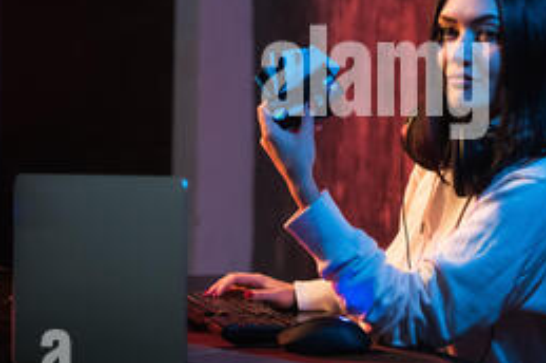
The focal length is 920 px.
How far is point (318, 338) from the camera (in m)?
0.99
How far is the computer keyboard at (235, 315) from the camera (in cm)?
116.2
